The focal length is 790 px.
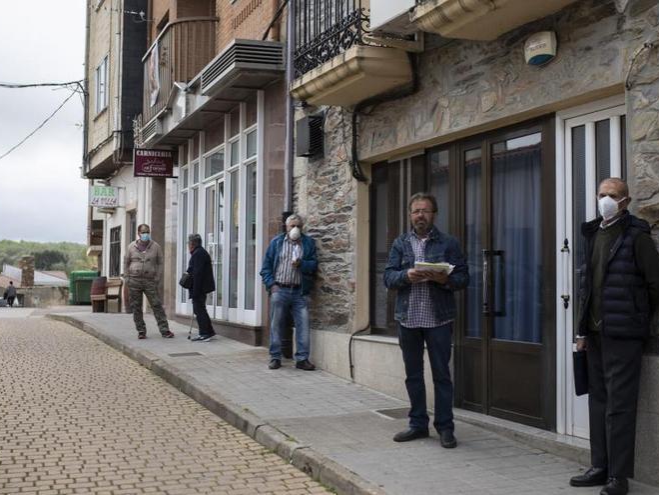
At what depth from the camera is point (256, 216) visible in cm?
1211

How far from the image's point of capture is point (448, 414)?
610 cm

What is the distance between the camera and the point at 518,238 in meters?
6.72

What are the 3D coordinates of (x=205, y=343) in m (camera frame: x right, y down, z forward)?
(-1.98, 1.53, 12.64)

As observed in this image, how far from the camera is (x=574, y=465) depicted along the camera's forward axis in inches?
220

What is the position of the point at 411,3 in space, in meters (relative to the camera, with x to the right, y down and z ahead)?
(0.73, -2.16, 7.00)

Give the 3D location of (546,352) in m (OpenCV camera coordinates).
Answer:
(1.73, 0.83, 6.25)

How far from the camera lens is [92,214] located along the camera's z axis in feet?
102

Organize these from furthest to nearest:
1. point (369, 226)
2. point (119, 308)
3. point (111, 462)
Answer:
point (119, 308)
point (369, 226)
point (111, 462)

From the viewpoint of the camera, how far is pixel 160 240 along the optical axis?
19824 millimetres

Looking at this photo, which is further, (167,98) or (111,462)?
(167,98)

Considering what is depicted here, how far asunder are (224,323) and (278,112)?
391cm

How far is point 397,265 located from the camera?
635cm

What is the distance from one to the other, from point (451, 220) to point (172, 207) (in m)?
11.5

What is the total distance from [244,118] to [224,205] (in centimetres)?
173

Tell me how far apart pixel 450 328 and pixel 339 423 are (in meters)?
1.44

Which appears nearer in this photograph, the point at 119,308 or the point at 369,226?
the point at 369,226

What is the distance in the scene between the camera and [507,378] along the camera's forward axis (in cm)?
672

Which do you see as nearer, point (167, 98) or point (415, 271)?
point (415, 271)

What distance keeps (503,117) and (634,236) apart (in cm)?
209

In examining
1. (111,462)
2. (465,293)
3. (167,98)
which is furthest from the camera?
(167,98)

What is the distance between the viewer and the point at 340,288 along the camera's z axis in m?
9.45

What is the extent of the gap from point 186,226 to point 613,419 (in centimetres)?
1251
